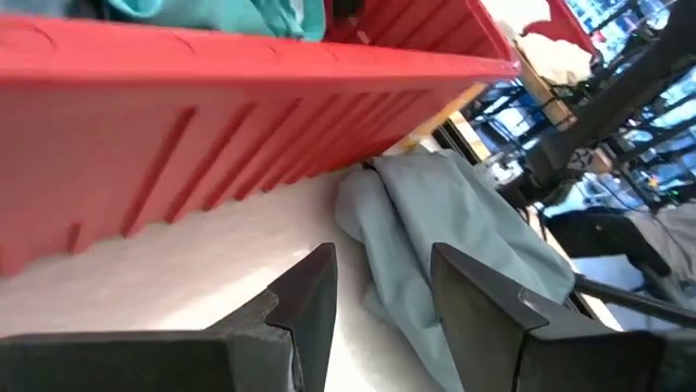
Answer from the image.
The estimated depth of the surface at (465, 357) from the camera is 3in.
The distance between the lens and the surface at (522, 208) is 23in.
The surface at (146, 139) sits 5in from the camera.
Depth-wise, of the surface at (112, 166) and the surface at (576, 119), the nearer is the surface at (112, 166).
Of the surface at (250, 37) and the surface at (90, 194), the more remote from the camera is the surface at (90, 194).
